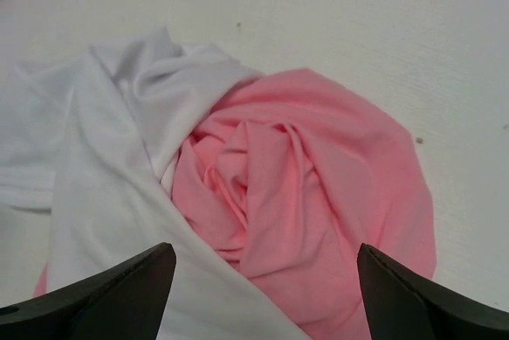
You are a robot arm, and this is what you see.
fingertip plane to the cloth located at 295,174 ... 8.9 centimetres.
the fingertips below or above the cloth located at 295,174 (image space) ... Below.
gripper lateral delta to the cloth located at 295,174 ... Right: 1.7 centimetres.
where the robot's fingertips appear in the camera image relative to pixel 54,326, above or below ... Above.
